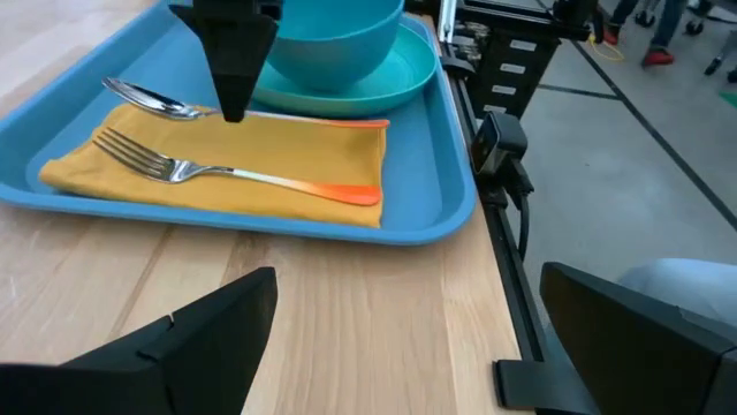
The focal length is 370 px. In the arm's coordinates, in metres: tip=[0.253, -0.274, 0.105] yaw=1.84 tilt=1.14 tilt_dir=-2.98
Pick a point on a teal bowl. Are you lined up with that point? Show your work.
Teal bowl: pixel (328, 42)
Where the gripper would land, going straight down: (341, 408)
Error right in the picture ≈ -0.038 m
Error up in the picture ≈ 0.265 m
Picture right, in the arm's axes = (cos(yaw), sin(yaw)) = (cos(1.84), sin(1.84)) = (-0.266, 0.964)
Picture up, in the arm's axes = (-sin(yaw), cos(yaw)) = (-0.964, -0.266)
Move = error right · picture right + error up · picture up = -0.038 · (-0.266, 0.964) + 0.265 · (-0.964, -0.266) = (-0.245, -0.107) m
Goal = tip + move = (0.253, -0.274) + (-0.245, -0.107) = (0.008, -0.381) m
Distance to move = √((-0.245)² + (-0.107)²) = 0.267 m
Lined up (within 0.02 m)? 0.267 ≥ 0.02, so no
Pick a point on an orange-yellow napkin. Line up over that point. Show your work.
Orange-yellow napkin: pixel (230, 156)
Where the gripper would land, going straight down: (341, 408)
Error right in the picture ≈ -0.101 m
Error up in the picture ≈ 0.178 m
Picture right, in the arm's axes = (cos(yaw), sin(yaw)) = (cos(1.84), sin(1.84)) = (-0.266, 0.964)
Picture up, in the arm's axes = (-sin(yaw), cos(yaw)) = (-0.964, -0.266)
Move = error right · picture right + error up · picture up = -0.101 · (-0.266, 0.964) + 0.178 · (-0.964, -0.266) = (-0.145, -0.145) m
Goal = tip + move = (0.253, -0.274) + (-0.145, -0.145) = (0.108, -0.419) m
Distance to move = √((-0.145)² + (-0.145)²) = 0.205 m
Lined up before the move (within 0.02 m)? 0.205 ≥ 0.02, so no
